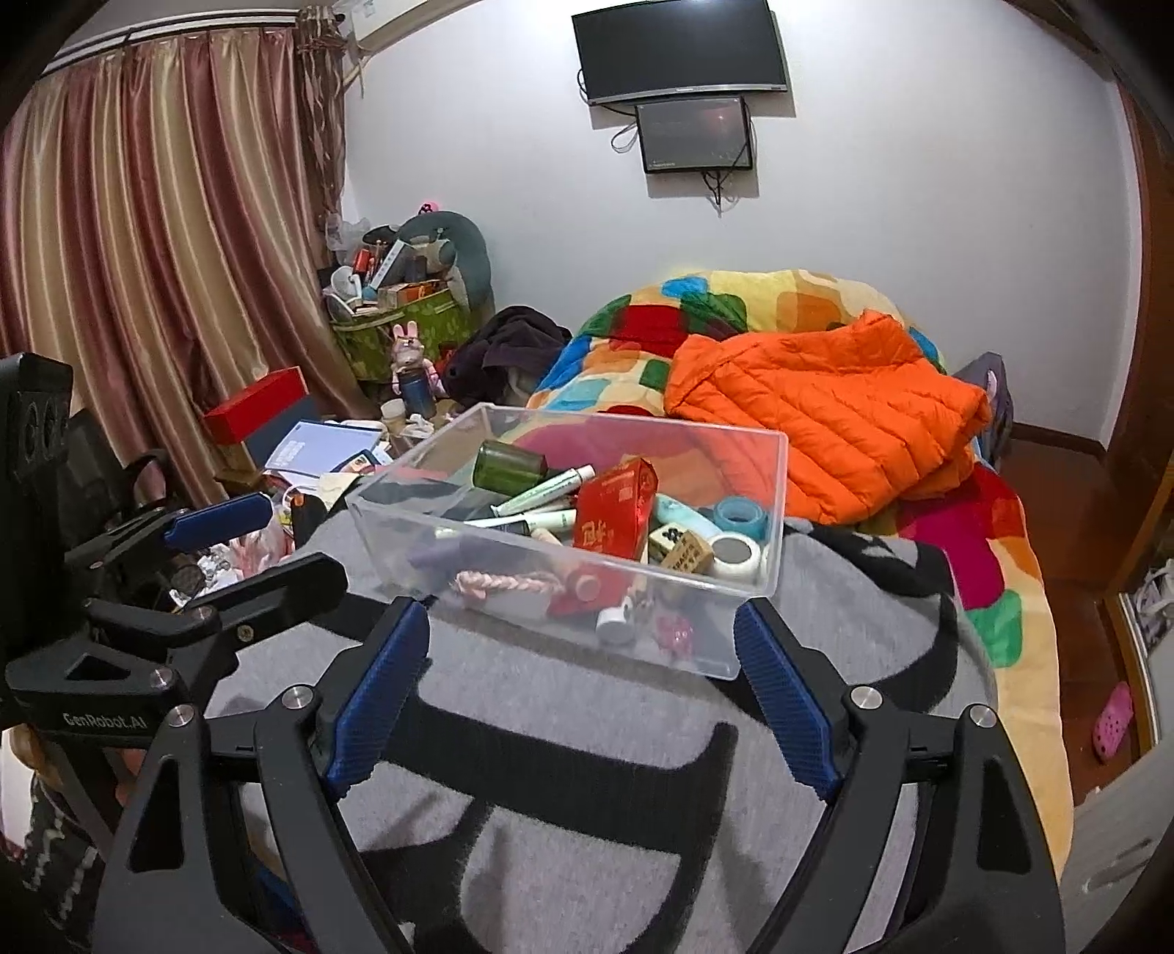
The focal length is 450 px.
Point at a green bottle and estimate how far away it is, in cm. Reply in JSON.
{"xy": [503, 468], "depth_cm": 35.8}
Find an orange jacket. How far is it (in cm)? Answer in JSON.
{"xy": [874, 425], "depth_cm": 44.2}
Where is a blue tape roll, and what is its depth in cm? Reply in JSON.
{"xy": [735, 514], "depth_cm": 31.7}
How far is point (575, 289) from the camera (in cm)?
179.9
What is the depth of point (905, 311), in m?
1.301
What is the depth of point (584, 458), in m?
0.364
